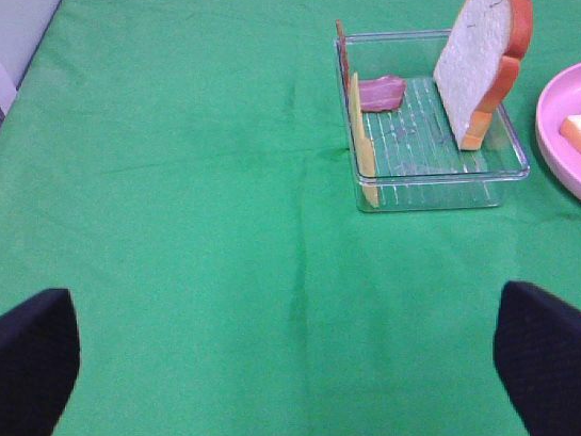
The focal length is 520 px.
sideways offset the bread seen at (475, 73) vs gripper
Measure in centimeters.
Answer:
Roughly 17 centimeters right.
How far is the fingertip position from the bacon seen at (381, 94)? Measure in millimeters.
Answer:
431 millimeters, roughly.
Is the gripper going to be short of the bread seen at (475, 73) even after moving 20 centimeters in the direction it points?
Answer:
yep
